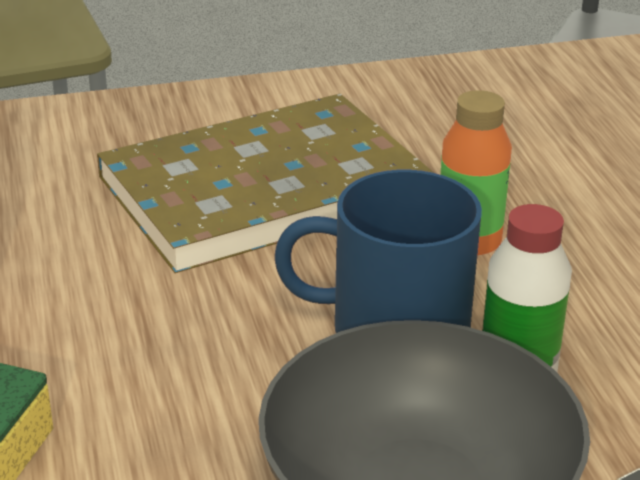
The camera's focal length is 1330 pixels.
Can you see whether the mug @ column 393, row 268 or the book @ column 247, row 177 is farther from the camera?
The book is the more distant one.
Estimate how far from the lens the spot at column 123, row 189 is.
The spot at column 123, row 189 sits about 92.2 centimeters away.
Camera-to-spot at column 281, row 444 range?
The camera is 69.0 centimeters from the spot at column 281, row 444.
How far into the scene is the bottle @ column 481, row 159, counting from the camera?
Around 84.3 centimeters.
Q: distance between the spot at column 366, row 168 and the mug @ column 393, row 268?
They're about 20.2 centimeters apart.
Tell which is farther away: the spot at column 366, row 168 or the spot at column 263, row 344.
The more distant is the spot at column 366, row 168.
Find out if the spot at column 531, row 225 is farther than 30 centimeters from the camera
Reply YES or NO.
YES
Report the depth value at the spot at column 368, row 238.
Depth: 74.2 centimeters.
